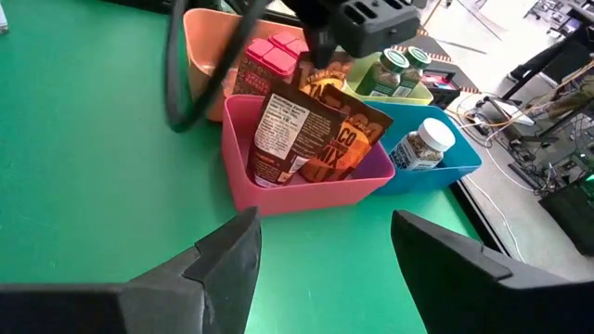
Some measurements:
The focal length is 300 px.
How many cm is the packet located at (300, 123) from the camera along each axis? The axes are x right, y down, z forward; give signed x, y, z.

[-0.2, -4.5, 30.3]

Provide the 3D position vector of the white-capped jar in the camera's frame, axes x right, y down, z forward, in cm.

[14.4, -1.9, 37.3]

